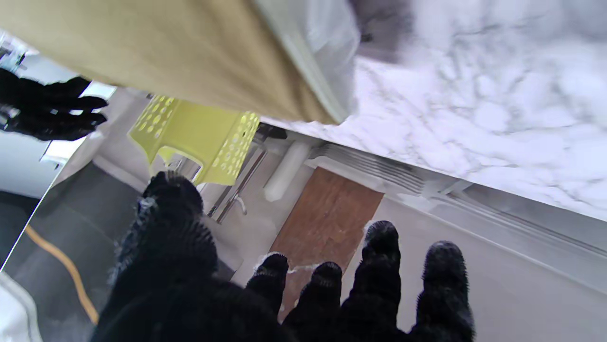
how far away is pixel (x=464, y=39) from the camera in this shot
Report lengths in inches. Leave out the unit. 7.2
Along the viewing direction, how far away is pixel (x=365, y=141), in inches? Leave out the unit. 17.8
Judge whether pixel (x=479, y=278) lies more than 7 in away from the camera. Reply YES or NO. YES
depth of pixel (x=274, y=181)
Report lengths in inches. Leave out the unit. 23.6
